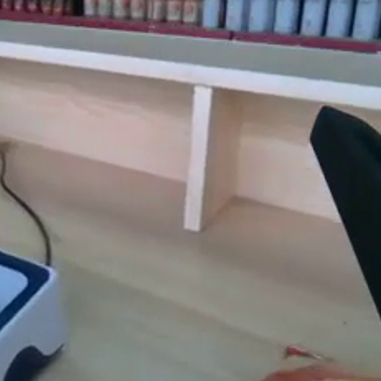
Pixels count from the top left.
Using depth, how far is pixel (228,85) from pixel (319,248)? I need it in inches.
7.3 inches.
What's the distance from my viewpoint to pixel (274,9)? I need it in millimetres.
1868 millimetres.
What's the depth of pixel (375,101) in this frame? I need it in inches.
17.5 inches.
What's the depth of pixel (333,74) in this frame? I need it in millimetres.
481 millimetres.
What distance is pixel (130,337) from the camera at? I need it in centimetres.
42.1 centimetres.
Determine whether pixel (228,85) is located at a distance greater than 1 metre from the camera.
No.
